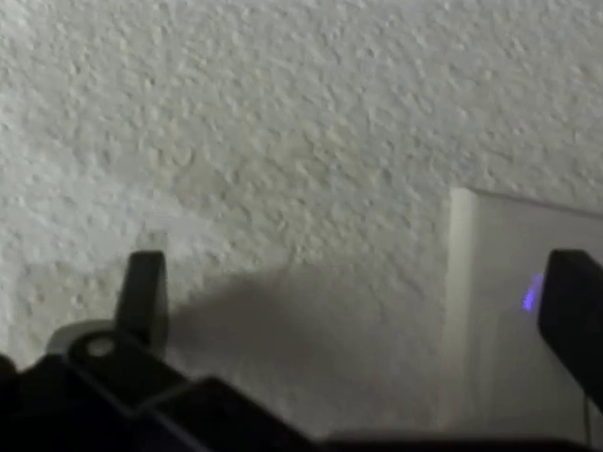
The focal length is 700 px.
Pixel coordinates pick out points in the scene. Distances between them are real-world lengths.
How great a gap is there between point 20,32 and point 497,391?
16.8 cm

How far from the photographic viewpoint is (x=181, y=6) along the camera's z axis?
22.4cm

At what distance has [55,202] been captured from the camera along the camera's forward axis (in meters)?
0.18

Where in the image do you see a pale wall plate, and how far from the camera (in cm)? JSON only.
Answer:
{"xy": [493, 324], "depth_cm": 17.7}

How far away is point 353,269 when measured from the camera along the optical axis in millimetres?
180

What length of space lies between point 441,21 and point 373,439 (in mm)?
172

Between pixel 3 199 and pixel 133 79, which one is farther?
pixel 133 79

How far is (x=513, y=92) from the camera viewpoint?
0.22 m

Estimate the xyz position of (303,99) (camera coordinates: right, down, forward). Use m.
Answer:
(0.000, -0.038, 0.209)

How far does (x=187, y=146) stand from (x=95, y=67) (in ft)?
0.13

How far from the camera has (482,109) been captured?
218 millimetres

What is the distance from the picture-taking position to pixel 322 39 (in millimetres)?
225

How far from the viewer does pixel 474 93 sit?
22.1 cm

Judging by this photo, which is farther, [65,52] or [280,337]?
[65,52]

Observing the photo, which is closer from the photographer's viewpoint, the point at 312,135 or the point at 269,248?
the point at 269,248

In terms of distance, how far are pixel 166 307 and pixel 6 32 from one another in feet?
0.37

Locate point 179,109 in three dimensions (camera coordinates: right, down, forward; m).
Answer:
(-0.036, -0.034, 0.200)

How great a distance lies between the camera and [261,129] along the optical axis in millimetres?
200
